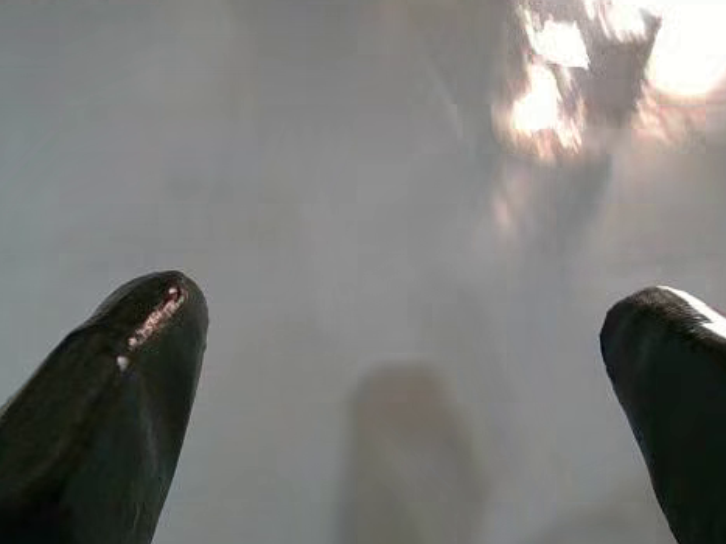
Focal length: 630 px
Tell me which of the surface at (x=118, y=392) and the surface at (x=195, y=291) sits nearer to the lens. surface at (x=118, y=392)
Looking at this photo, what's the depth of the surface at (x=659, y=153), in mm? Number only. 289
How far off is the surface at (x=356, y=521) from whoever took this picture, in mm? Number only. 141
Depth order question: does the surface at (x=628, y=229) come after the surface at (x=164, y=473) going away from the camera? Yep.
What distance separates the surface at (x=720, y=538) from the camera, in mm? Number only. 74
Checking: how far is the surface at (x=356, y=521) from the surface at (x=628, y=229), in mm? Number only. 165
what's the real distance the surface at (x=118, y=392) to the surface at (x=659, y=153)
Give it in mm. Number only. 282
